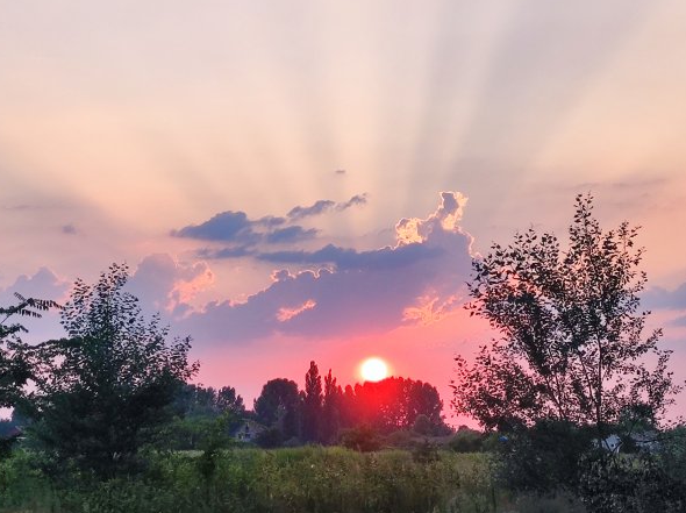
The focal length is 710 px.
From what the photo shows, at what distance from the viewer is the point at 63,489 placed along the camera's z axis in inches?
810

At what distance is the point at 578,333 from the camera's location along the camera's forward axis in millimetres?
18857

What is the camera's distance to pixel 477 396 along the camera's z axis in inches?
758

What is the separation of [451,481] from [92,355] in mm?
11653

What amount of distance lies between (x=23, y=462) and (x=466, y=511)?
15643 mm

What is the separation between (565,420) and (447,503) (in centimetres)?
399

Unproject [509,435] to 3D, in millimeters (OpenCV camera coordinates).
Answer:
(4416, 4739, 18924)

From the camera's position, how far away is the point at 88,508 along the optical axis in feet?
62.1

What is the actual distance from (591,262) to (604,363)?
2.71m

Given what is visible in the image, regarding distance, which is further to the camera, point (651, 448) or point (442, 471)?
point (442, 471)

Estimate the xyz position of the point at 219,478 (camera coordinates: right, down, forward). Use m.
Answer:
(-3.90, 7.00, 22.50)

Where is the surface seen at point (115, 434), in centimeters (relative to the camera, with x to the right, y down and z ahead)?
(-670, 525, 2105)

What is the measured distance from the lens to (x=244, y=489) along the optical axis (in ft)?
71.3

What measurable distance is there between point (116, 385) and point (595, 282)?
14180mm

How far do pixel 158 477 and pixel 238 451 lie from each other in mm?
5491

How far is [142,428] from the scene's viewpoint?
21986 millimetres

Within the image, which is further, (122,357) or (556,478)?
(122,357)

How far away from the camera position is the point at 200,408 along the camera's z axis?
6601 cm

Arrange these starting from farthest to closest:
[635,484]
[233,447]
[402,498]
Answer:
1. [233,447]
2. [402,498]
3. [635,484]

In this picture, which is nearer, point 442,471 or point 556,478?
point 556,478

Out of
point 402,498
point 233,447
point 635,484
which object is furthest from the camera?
point 233,447

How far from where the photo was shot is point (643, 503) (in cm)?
1692

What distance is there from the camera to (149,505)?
1971 cm
